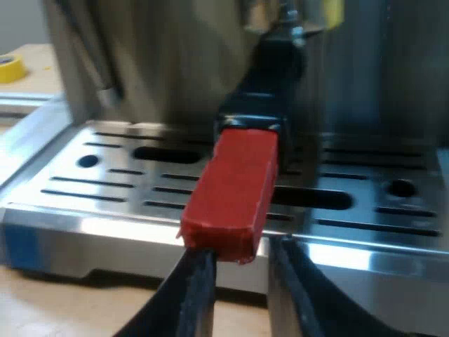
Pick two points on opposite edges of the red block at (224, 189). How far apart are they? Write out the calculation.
Physical size ≈ 2.6 cm
Edges: (198, 182), (270, 202)
Apparent size = √((270 − 198)² + (202 − 182)²) = 75 px
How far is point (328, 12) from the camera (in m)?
0.229
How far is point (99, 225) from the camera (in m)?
0.267
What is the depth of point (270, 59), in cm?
20.7
